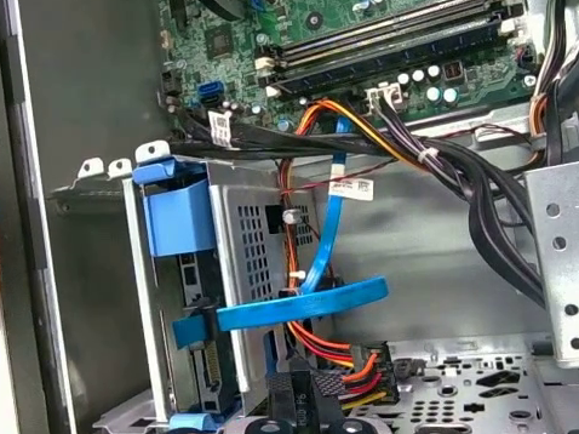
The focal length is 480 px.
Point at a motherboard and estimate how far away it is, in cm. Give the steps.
Pixel: (290, 10)
Endpoints: (161, 22), (523, 22)
Apparent span = 523 - 161 = 362 px
Real span ≈ 25.0 cm
Depth = focal length × real span / apparent span = 480 × 25.0 / 362 = 33.1 cm
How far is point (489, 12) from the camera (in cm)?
27.6
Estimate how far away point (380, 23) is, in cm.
30.0
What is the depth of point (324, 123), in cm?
30.8
